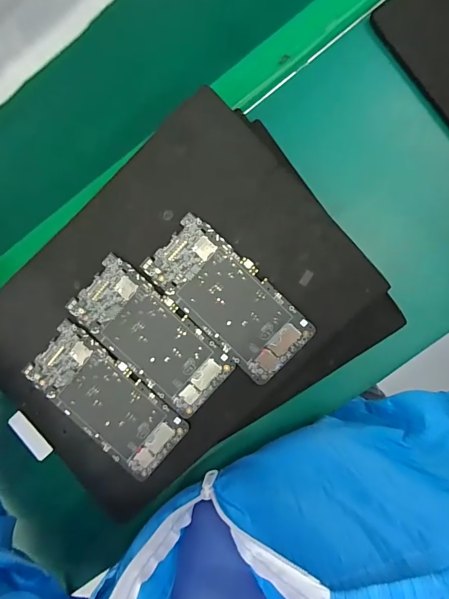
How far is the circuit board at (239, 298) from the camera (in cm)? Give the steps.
Edge pixels: (171, 236), (294, 355)
Physical size ~ 15.5 cm
Size in pixels = sqrt((294 - 171)**2 + (355 - 236)**2) = 171 px
Focal length ~ 380 px
Distance from the camera = focal length * physical size / size in pixels = 380 * 15.5 / 171 = 34.4 cm
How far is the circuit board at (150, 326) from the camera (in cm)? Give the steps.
Edge pixels: (91, 281), (212, 393)
Physical size ~ 15.4 cm
Size in pixels = sqrt((212 - 91)**2 + (393 - 281)**2) = 165 px
Distance from the camera = focal length * physical size / size in pixels = 380 * 15.4 / 165 = 35.5 cm
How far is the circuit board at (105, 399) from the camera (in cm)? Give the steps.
Edge pixels: (46, 346), (166, 456)
Physical size ~ 15.4 cm
Size in pixels = sqrt((166 - 46)**2 + (456 - 346)**2) = 163 px
Distance from the camera = focal length * physical size / size in pixels = 380 * 15.4 / 163 = 35.9 cm
